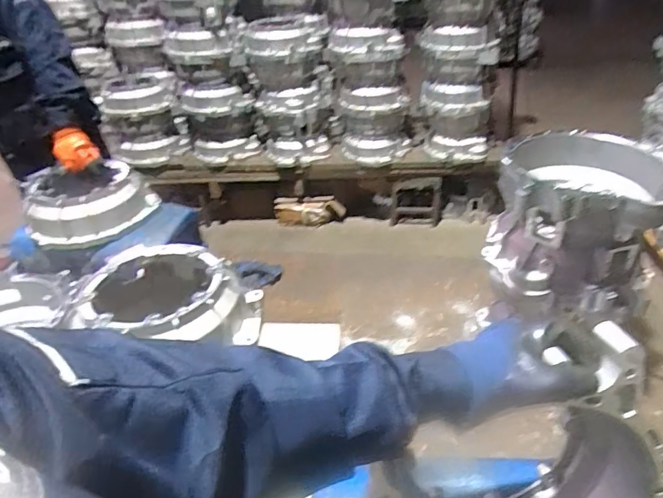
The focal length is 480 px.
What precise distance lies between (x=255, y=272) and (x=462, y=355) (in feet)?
3.722

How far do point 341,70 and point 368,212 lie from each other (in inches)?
32.94

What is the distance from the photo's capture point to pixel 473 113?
2.031 m

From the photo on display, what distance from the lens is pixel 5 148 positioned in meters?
1.540

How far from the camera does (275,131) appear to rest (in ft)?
7.742

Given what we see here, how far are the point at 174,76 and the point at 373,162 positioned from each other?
1.046m

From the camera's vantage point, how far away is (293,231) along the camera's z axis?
2.565 m

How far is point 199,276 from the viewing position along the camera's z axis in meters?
1.047

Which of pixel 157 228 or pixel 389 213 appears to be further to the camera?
pixel 389 213

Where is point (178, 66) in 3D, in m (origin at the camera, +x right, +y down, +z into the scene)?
(-0.686, -0.826, 2.227)

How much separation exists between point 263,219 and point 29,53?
135.9 centimetres

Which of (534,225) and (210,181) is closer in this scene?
(534,225)

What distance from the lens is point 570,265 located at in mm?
885

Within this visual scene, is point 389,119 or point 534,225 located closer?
point 534,225

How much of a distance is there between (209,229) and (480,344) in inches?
93.57

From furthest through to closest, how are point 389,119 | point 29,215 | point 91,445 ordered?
point 389,119, point 29,215, point 91,445

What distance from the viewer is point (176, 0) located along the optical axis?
6.925ft

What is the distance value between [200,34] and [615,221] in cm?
188.7

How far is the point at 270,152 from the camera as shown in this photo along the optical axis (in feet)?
7.970

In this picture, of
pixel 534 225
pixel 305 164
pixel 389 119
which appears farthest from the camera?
pixel 305 164

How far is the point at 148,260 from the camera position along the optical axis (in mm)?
1015

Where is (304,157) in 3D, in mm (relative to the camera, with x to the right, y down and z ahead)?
(-129, -454, 2386)

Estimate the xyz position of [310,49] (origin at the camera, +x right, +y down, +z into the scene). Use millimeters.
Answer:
(-89, -856, 2067)
